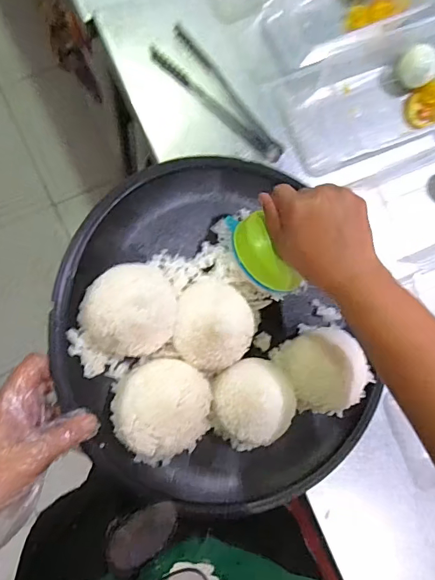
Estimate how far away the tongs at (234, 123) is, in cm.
48.0
